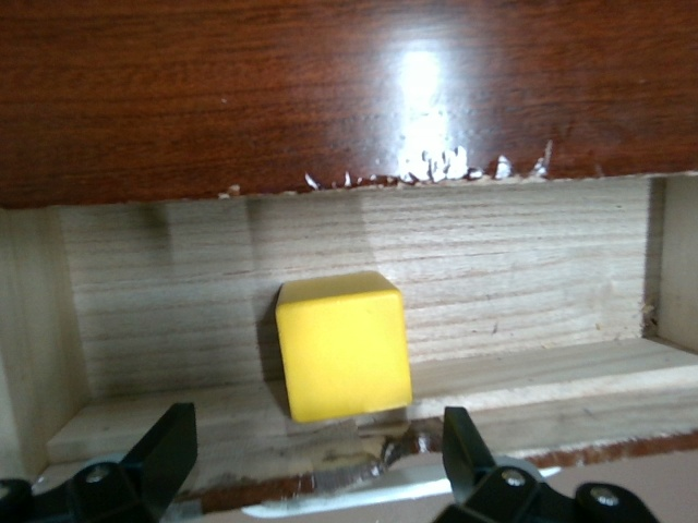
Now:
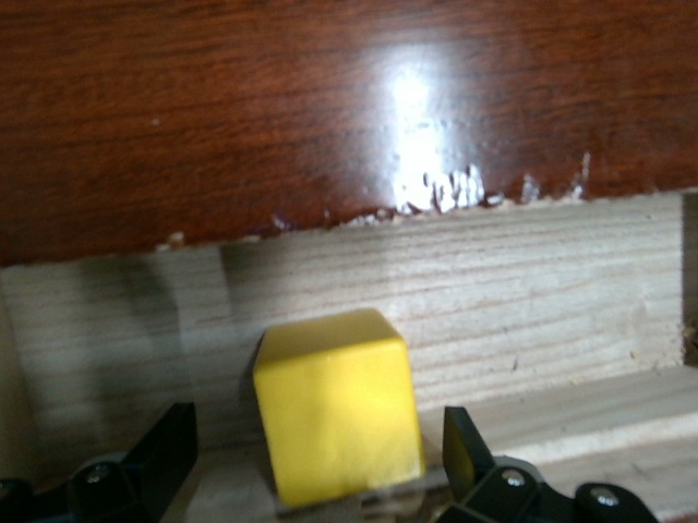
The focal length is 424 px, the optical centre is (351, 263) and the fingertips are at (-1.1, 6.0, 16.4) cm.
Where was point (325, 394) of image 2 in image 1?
[333, 332]
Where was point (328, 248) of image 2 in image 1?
[340, 217]
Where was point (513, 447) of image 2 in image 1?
[487, 391]
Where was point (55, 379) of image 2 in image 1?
[102, 316]
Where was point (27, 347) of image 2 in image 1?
[80, 286]
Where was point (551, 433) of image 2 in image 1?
[519, 382]
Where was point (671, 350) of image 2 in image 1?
[632, 324]
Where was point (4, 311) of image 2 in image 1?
[63, 254]
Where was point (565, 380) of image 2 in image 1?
[538, 345]
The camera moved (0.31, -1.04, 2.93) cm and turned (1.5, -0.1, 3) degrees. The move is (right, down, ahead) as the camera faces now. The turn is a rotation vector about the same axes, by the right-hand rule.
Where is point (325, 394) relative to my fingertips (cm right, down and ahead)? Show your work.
Same point in image 1: (333, 332)
Lens distortion: small
Corrected for the turn = (333, 332) rotated by (-1.5, 0.1, -3) degrees = (338, 344)
Disparity in y = 344 − 394 = -50 px
Pixels from centre = 344 − 263 = 81 px
Depth = (focal length × move down − pixels from centre × move ahead) ÷ disparity = (424 × (-1.04) − 81 × 2.93) ÷ (-50) = (-440.96 − 237.33) ÷ (-50) = -678.29 ÷ (-50) = 13.6 cm
Right of the camera = (x − centre x) × depth ÷ focal length = (325 − 351) × 13.6 ÷ 424 = -0.8 cm
Down from the camera = (y − centre y) × depth ÷ focal length = (394 − 263) × 13.6 ÷ 424 = 4.2 cm
Offset = (right, down, depth) − fingertips = (-0.8, 4.2, 13.6) − (-1.1, 6.0, 16.4) = (0.3, -1.8, -2.8) cm
Between the fingers? no
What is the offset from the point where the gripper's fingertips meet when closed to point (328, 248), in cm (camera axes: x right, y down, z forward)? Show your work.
Same point in image 1: (340, 217)
Lens distortion: small
Corrected for the turn = (340, 217) rotated by (-1.5, 0.1, -3) degrees = (339, 229)
Disparity in y = 229 − 248 = -19 px
Pixels from centre = 229 − 263 = -34 px
Depth = (focal length × move down − pixels from centre × move ahead) ÷ disparity = (424 × (-1.04) − (-34) × 2.93) ÷ (-19) = (-440.96 − (-99.62)) ÷ (-19) = -341.34 ÷ (-19) = 18.0 cm
Right of the camera = (x − centre x) × depth ÷ focal length = (328 − 351) × 18.0 ÷ 424 = -1.0 cm
Down from the camera = (y − centre y) × depth ÷ focal length = (248 − 263) × 18.0 ÷ 424 = -0.6 cm
Offset = (right, down, depth) − fingertips = (-1.0, -0.6, 18.0) − (-1.1, 6.0, 16.4) = (0.1, -6.6, 1.6) cm
Between the fingers? no
